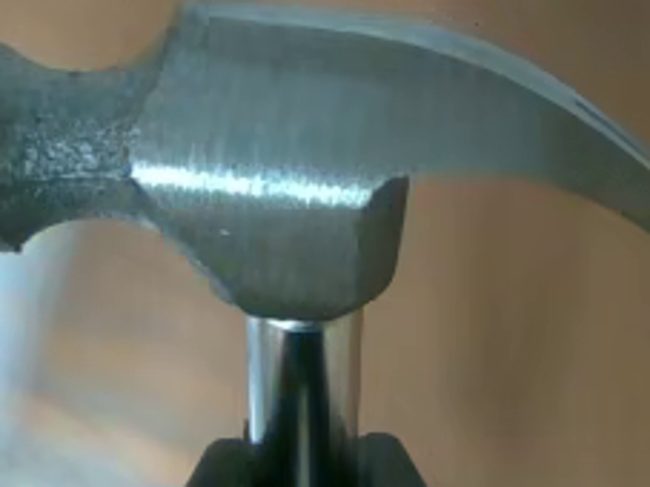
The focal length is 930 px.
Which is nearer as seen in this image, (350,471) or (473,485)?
(350,471)

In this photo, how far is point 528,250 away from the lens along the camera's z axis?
0.296 metres

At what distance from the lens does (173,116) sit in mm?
73

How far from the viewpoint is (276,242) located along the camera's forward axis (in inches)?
2.93

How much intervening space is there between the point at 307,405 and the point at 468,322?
0.720 feet

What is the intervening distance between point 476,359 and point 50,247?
0.446 ft

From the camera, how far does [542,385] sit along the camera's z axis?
29.8cm

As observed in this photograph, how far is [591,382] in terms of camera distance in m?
0.300

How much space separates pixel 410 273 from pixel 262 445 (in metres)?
0.212

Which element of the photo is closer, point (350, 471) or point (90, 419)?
point (350, 471)

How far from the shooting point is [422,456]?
11.63 inches

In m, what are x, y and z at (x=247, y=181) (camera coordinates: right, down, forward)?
(-0.006, -0.005, 0.073)

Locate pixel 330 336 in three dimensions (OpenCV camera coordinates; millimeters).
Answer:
(0, 8, 80)

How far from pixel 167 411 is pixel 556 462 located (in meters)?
0.123

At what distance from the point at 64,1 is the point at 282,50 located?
0.742 ft

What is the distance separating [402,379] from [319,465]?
0.702 feet

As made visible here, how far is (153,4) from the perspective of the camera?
0.280 m

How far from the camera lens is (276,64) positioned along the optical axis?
7.3 centimetres

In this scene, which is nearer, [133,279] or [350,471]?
[350,471]

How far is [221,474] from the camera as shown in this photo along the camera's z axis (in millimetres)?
84

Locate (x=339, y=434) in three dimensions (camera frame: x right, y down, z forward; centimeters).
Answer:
(0.1, 1.7, 8.3)
